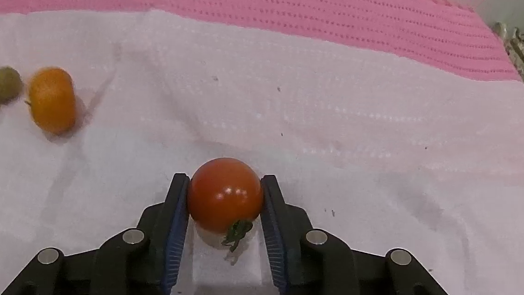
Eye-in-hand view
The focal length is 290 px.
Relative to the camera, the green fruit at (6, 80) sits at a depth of 6.4 inches.
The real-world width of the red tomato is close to 1.2 inches.
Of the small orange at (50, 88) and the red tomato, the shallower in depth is the red tomato.
